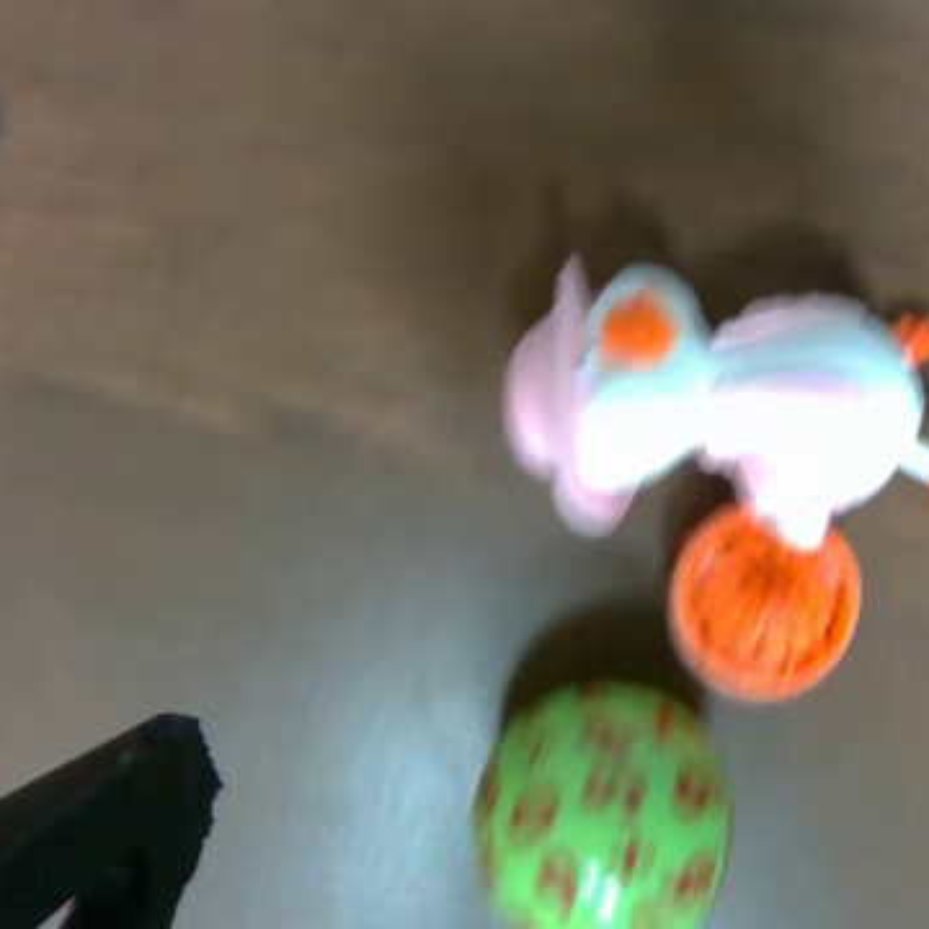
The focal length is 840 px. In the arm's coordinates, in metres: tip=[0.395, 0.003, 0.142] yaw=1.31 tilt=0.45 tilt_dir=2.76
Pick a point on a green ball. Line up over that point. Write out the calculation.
Green ball: at (602, 809)
Where the gripper would land: (544, 577)
Offset right in the picture ~ 0.013 m
Offset up in the picture ~ -0.044 m
Picture right, in the arm's axes = (cos(yaw), sin(yaw)) = (cos(1.31), sin(1.31)) = (0.258, 0.966)
Picture up, in the arm's axes = (-sin(yaw), cos(yaw)) = (-0.966, 0.258)
Move = offset right * picture right + offset up * picture up = 0.013 * (0.258, 0.966) + (-0.044) * (-0.966, 0.258) = (0.046, 0.001) m
New position = tip + move = (0.395, 0.003) + (0.046, 0.001) = (0.441, 0.004) m
Length of the move = sqrt(0.046**2 + 0.001**2) = 0.046 m
Already lined up (within 0.02 m)? 0.046 >= 0.02, so no
